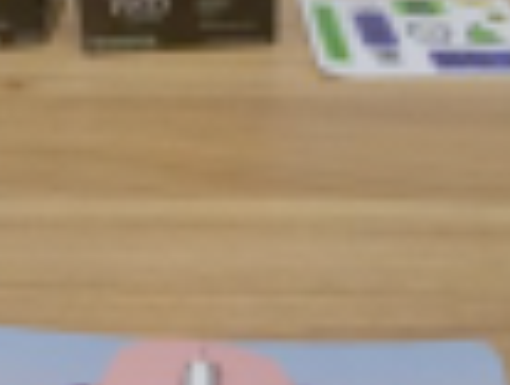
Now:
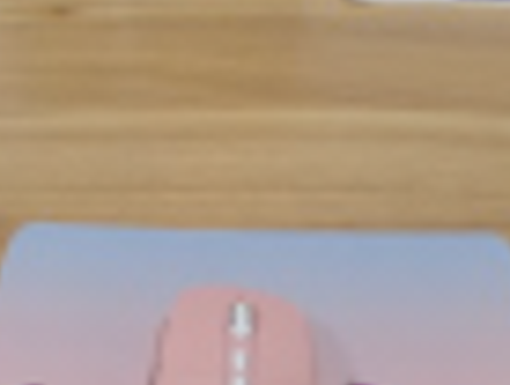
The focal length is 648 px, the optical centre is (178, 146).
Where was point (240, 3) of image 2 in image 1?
[205, 79]
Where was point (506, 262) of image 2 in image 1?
[490, 373]
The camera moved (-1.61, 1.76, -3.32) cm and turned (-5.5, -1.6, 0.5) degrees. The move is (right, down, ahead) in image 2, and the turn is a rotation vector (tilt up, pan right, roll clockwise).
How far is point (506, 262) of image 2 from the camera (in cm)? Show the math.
In image 1: (490, 373)
Lens distortion: too large to triangulate
Estimated depth ≈ 29.0 cm
